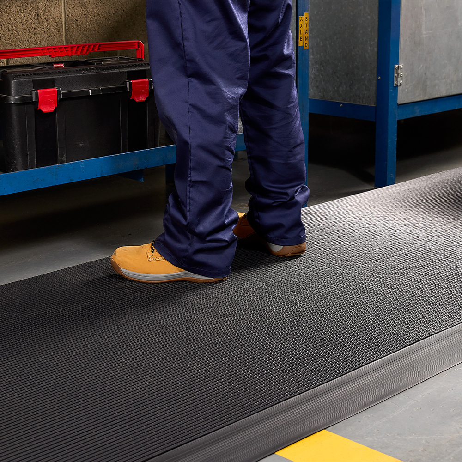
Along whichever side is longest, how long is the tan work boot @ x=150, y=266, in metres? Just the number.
0.28

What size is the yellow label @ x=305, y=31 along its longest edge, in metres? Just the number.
0.11

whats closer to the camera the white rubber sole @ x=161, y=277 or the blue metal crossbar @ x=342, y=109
white rubber sole

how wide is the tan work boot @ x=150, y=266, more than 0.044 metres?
yes

